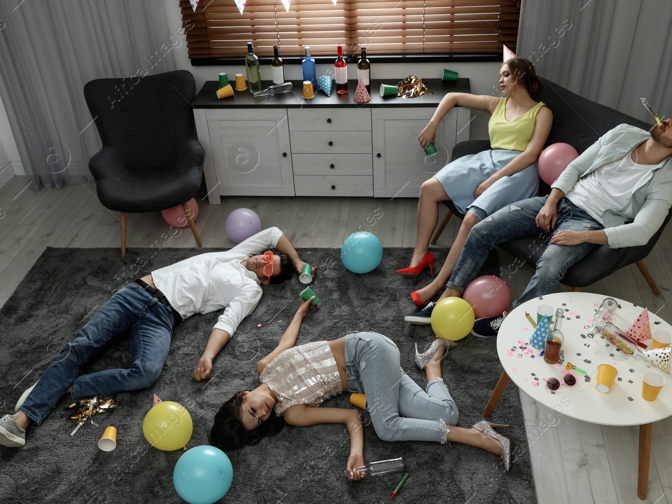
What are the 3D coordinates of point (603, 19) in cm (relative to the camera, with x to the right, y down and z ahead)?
(145, -126, 319)

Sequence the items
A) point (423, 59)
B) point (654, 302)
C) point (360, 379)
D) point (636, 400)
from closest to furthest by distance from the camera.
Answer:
point (636, 400) < point (360, 379) < point (654, 302) < point (423, 59)

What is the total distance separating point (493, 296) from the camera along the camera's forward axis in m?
2.58

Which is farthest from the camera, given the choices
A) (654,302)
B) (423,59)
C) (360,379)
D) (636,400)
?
(423,59)

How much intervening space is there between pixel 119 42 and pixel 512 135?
2.40 m

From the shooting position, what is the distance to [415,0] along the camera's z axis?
3420 mm

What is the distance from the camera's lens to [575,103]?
2.91m

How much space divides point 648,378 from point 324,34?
8.73 feet

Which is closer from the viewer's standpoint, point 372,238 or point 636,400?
point 636,400

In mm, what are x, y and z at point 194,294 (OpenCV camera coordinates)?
(-670, 201, 2788)

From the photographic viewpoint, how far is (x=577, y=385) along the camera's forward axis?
193 cm

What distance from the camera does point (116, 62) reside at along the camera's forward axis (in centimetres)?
366

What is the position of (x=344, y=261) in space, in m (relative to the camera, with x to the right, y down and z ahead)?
(0.04, 0.05, 3.02)

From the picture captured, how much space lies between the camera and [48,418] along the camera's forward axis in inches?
93.4

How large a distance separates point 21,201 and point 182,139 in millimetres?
1288

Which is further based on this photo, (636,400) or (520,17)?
(520,17)

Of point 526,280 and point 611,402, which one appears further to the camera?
point 526,280

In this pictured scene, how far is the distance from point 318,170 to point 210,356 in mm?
1516

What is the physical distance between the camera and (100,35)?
3.57 metres

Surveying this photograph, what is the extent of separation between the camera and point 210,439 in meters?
2.16

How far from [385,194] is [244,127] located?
37.4 inches

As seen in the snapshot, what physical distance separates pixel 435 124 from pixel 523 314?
137 centimetres

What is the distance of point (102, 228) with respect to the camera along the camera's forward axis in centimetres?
363
